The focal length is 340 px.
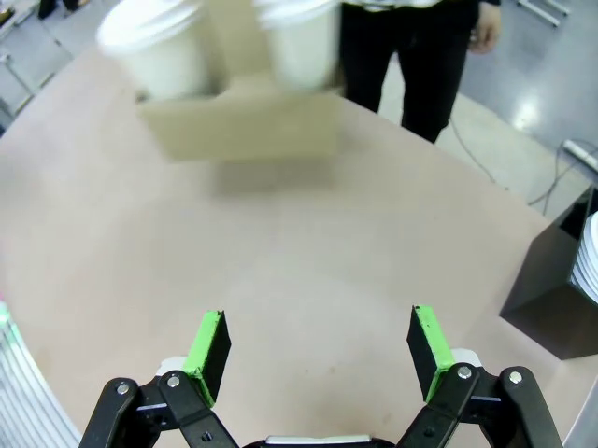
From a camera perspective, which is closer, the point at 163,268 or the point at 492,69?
the point at 163,268

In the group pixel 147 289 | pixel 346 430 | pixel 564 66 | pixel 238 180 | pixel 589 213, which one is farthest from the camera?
pixel 564 66

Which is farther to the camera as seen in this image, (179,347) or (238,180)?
(238,180)

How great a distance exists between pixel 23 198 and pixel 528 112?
2.147 meters

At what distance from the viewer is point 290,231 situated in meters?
0.401

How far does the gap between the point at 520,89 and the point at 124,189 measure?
2.067 meters

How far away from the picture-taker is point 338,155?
0.435 meters

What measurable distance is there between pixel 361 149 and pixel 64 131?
0.574 meters

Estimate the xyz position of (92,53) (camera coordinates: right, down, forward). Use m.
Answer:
(-0.515, -0.442, 0.655)

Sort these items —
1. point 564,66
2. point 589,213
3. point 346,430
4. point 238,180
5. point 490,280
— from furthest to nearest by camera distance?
1. point 564,66
2. point 238,180
3. point 490,280
4. point 346,430
5. point 589,213

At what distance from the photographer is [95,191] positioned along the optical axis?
46.9cm

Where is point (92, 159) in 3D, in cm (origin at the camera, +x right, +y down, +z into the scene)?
(-35.5, -12.3, 49.9)

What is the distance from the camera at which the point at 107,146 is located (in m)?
0.505

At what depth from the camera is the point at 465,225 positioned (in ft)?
1.229

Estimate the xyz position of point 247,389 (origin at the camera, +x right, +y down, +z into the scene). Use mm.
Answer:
(-56, 170, 335)

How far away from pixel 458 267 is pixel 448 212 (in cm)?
7.0

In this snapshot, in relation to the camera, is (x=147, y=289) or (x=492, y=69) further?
(x=492, y=69)

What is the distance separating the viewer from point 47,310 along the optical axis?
0.400 m

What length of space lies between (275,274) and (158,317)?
15.3cm

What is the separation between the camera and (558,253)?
250 mm

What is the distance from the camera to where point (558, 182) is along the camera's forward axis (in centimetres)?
133.2

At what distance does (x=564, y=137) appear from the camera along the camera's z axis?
141.9 cm

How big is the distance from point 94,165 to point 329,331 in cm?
45.5
